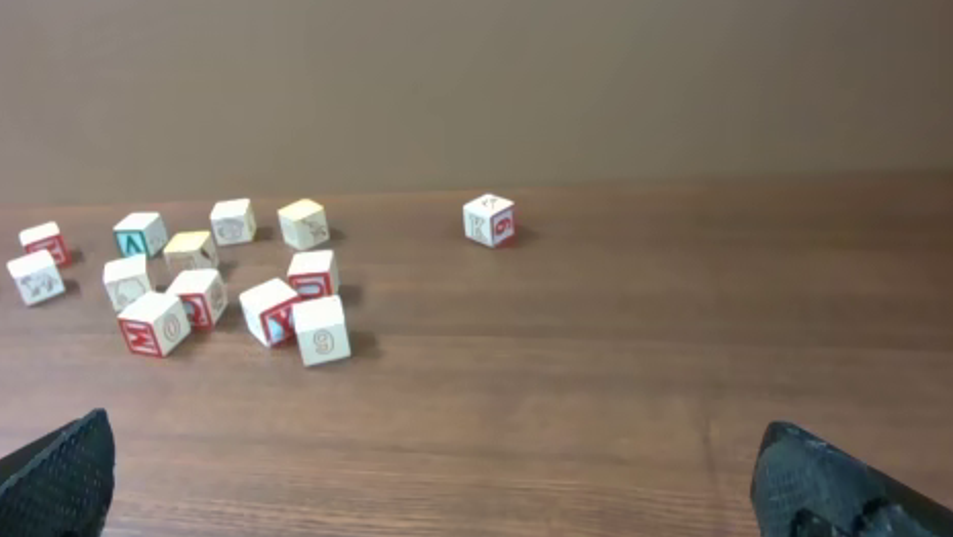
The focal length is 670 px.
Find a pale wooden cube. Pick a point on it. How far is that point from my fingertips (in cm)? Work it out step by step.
Where the fingertips would meet: at (432, 453), depth ≈ 9.5 cm
Pale wooden cube: at (33, 271), depth ≈ 52.0 cm
Ahead = object depth − fingertip depth = 52.0 − 9.5 = 42.5 cm
Right of the fingertips ≈ -31.4 cm
Down from the fingertips ≈ 1.4 cm
Straight-line distance = √(ahead² + right² + down²) = √(42.5² + (-31.4)² + 1.4²) = 52.9 cm
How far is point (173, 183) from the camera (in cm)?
68.9
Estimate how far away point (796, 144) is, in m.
0.58
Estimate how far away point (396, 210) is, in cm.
61.4
